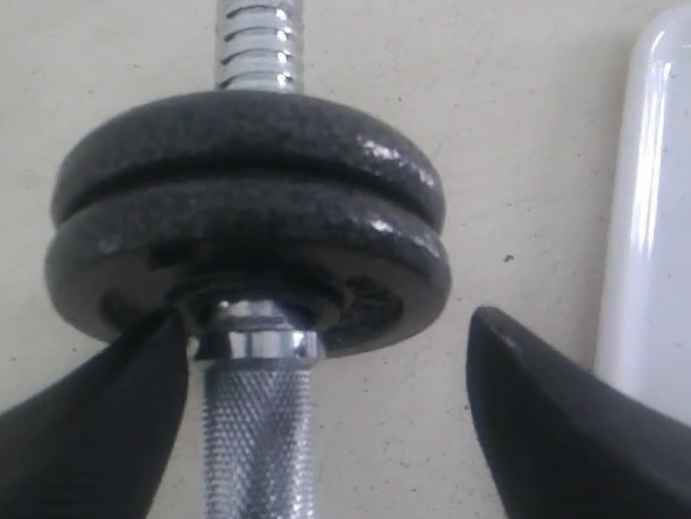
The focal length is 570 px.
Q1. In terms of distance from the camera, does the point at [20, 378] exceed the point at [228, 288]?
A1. yes

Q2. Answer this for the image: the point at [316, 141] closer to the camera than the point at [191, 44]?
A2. yes

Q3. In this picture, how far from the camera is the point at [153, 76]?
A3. about 8.3 in

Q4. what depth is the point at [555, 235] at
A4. about 8.0 in

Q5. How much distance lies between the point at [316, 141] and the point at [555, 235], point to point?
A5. about 5.2 in

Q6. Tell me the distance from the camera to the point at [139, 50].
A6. about 8.4 in

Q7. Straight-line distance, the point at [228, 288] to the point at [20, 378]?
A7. about 4.4 in

